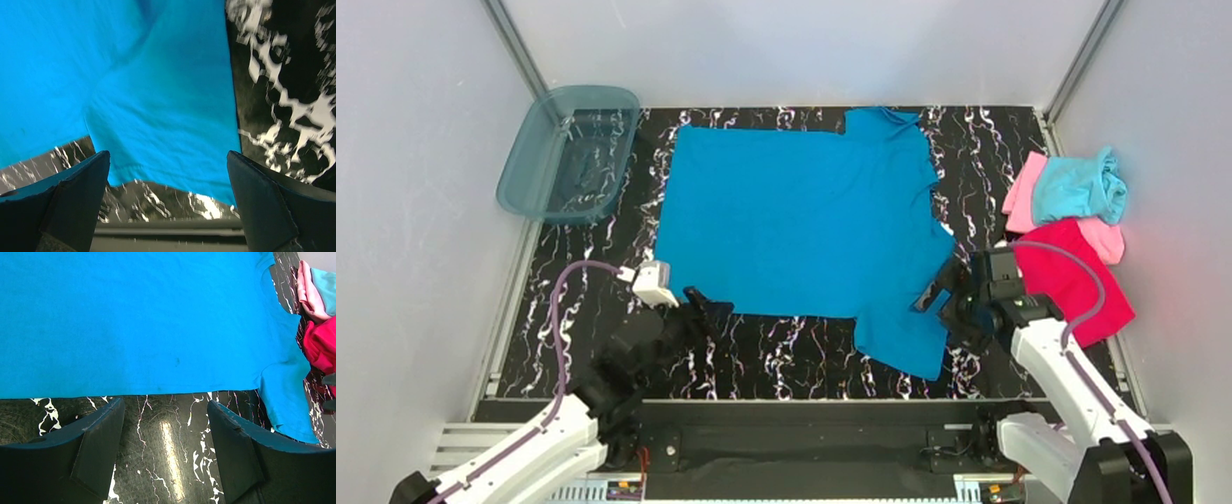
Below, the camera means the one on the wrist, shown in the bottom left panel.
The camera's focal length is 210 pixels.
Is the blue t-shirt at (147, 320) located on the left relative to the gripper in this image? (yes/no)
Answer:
yes
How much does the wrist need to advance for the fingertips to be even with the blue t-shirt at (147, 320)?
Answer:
6.0 in
